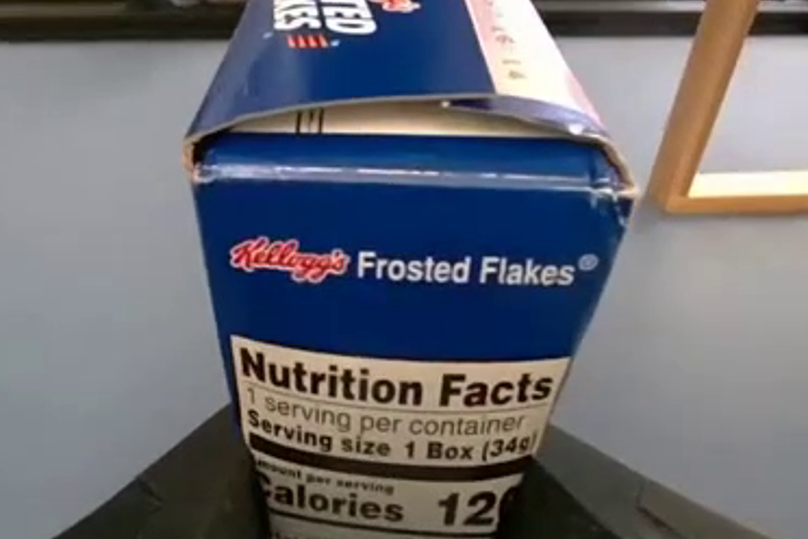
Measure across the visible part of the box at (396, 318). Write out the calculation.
True span ≈ 3.8 cm
Edge pixels: (219, 343), (600, 291)
Span in pixels = √((600 - 219)² + (343 - 291)²) = 385 px
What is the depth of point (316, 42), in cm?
7.0
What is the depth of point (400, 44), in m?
0.068
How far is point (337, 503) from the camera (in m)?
0.086
